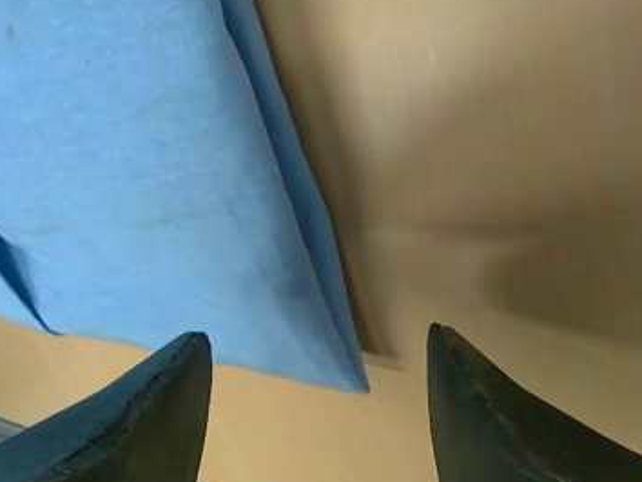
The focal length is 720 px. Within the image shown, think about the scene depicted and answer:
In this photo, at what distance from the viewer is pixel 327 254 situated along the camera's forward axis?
164mm

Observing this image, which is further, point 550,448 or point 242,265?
point 242,265

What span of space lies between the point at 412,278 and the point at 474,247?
2.0 cm

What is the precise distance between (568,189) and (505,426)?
0.190 ft

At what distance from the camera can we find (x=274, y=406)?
233mm

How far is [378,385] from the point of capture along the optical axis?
0.196 metres

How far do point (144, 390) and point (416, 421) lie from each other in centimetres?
10.6

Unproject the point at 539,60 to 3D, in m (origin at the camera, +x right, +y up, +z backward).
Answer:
(0.037, 0.031, -0.121)

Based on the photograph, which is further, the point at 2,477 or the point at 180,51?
the point at 180,51

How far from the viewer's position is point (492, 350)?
0.165m

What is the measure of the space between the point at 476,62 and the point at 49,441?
0.302 feet

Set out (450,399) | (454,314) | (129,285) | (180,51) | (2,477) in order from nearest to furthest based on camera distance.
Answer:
(2,477)
(450,399)
(180,51)
(454,314)
(129,285)

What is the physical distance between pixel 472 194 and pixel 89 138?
92mm

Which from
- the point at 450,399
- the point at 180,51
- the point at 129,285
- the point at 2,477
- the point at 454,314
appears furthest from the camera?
the point at 129,285

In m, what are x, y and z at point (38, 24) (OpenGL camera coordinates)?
(-0.062, 0.048, -0.159)

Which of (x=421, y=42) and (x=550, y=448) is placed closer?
(x=550, y=448)

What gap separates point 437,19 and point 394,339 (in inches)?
3.30

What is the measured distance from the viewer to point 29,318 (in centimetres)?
25.9

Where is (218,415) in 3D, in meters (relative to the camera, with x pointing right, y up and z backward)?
(-0.037, -0.063, -0.258)

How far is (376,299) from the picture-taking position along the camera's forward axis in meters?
0.176

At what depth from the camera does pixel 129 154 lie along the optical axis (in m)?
0.168

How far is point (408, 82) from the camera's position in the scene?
0.451 ft

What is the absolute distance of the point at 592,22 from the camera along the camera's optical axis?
0.113 metres
